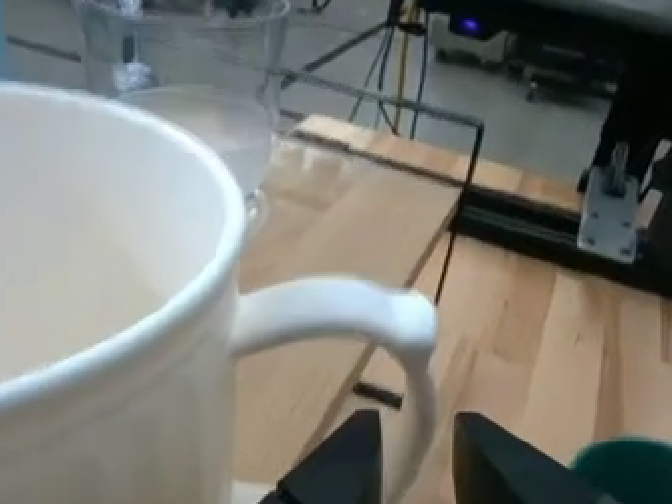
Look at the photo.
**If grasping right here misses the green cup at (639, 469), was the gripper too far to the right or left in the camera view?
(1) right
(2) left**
2

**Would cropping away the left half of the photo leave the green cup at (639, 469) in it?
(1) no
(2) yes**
2

